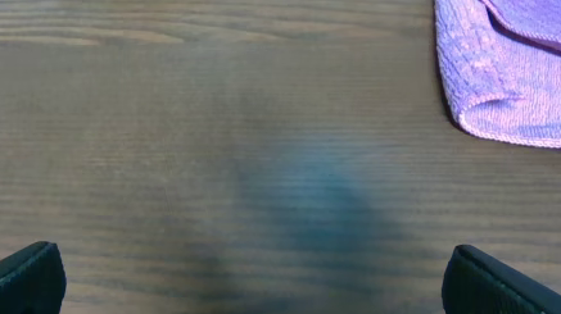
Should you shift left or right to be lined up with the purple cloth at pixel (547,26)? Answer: It's right for the purple cloth at pixel (547,26).
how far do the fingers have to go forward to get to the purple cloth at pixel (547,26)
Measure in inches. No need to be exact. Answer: That'd be 9 inches.
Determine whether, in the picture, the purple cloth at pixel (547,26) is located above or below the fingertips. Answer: In the picture, the purple cloth at pixel (547,26) is above the fingertips.
